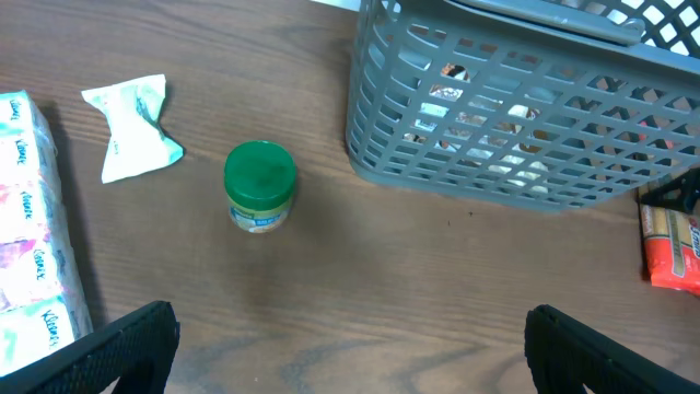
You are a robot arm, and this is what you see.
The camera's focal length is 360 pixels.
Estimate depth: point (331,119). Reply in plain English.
About 0.487 m.
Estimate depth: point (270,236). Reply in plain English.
About 0.389 m.
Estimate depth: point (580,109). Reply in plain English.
About 0.289 m.
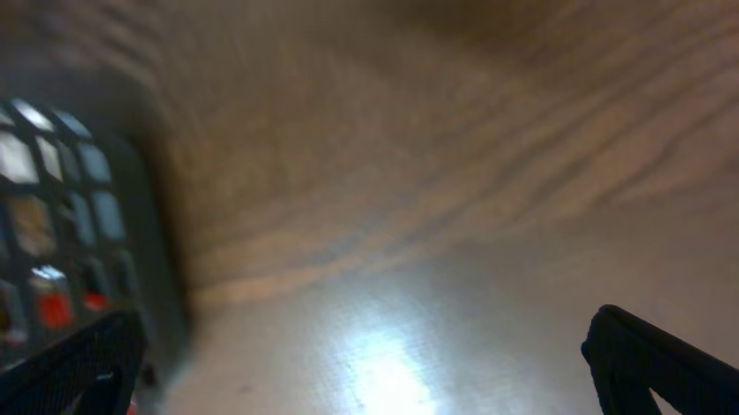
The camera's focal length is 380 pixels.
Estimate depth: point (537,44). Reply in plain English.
About 0.210 m.
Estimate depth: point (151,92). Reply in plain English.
About 0.269 m.
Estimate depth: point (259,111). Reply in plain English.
About 0.251 m.
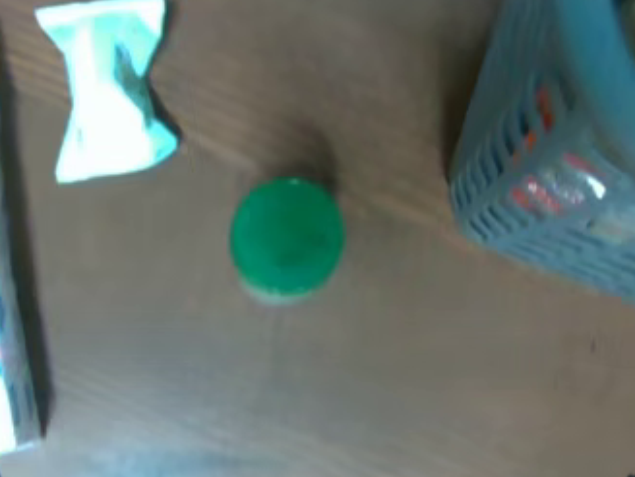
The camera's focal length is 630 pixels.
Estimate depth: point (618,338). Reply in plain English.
About 0.455 m.
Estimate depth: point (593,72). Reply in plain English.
About 0.184 m.
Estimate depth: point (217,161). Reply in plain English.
About 0.449 m.
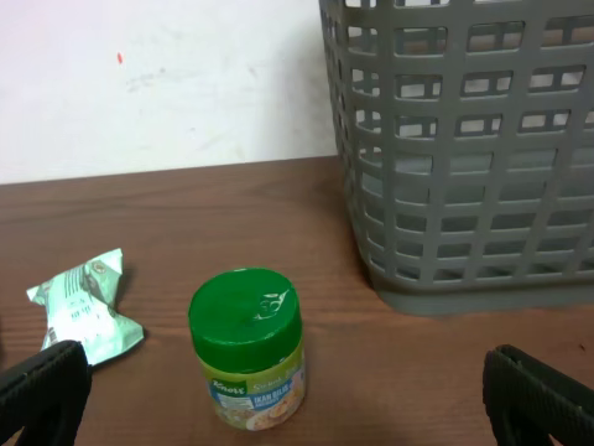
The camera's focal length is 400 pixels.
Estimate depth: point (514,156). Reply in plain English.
About 0.239 m.
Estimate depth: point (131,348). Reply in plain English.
About 0.316 m.
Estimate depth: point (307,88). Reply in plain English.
About 0.569 m.
